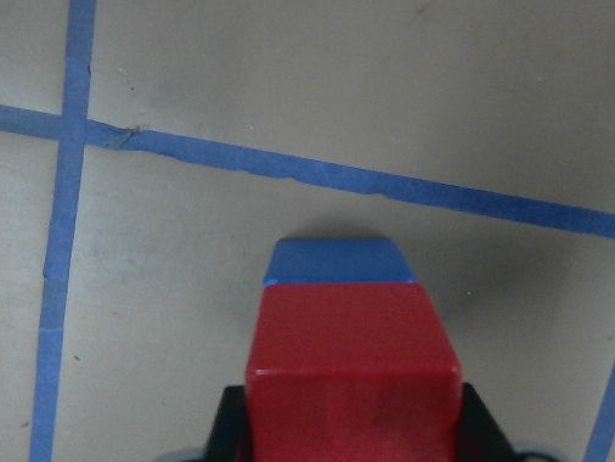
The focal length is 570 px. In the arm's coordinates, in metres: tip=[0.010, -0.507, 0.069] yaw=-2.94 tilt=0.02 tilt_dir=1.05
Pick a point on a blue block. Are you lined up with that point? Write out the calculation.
Blue block: at (300, 260)
Where the gripper would land: (346, 415)
Gap right in the image ≈ -0.013 m
Gap up in the image ≈ 0.034 m
Image right, in the arm's axes = (cos(yaw), sin(yaw)) = (cos(-2.94), sin(-2.94)) = (-0.980, -0.200)
Image up, in the arm's axes = (-sin(yaw), cos(yaw)) = (0.200, -0.980)
Move = gap right × image right + gap up × image up = -0.013 × (-0.980, -0.200) + 0.034 × (0.200, -0.980) = (0.020, -0.031) m
Goal = tip + move = (0.010, -0.507) + (0.020, -0.031) = (0.030, -0.538) m
Distance to move = √(0.020² + (-0.031)²) = 0.037 m
Lined up (within 0.02 m)? 0.037 ≥ 0.02, so no
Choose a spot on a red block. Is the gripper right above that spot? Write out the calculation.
Red block: at (355, 384)
Where the gripper would land: (346, 415)
Gap right in the image ≈ 0.002 m
Gap up in the image ≈ 0.019 m
Image right, in the arm's axes = (cos(yaw), sin(yaw)) = (cos(-2.94), sin(-2.94)) = (-0.980, -0.200)
Image up, in the arm's axes = (-sin(yaw), cos(yaw)) = (0.200, -0.980)
Move = gap right × image right + gap up × image up = 0.002 × (-0.980, -0.200) + 0.019 × (0.200, -0.980) = (0.002, -0.019) m
Goal = tip + move = (0.010, -0.507) + (0.002, -0.019) = (0.012, -0.526) m
Distance to move = √(0.002² + (-0.019)²) = 0.019 m
Lined up (within 0.02 m)? 0.019 < 0.02, so yes
